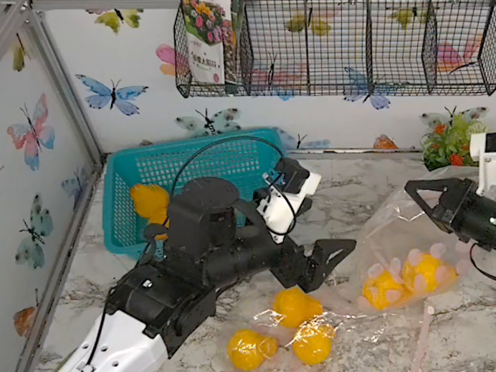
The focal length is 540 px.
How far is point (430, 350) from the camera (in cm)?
94.0
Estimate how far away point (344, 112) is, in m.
1.191
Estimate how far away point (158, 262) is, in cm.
56.5
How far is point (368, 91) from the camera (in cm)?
115.7
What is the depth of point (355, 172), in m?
1.202
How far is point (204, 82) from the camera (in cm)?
96.6
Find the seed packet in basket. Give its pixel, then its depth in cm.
(206, 24), 90.8 cm
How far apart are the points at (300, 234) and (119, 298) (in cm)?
59.7
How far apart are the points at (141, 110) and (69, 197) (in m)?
0.245
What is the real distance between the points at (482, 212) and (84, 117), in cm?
89.1
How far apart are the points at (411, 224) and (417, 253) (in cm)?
6.1
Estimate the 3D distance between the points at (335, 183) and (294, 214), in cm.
47.8
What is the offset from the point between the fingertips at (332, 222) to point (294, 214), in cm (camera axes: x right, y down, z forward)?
-5.0, -1.0, 1.5
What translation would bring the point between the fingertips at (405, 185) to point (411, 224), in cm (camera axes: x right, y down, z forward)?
1.2, 5.6, 1.9
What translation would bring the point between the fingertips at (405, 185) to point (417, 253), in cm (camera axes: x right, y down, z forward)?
2.7, 10.0, 5.8
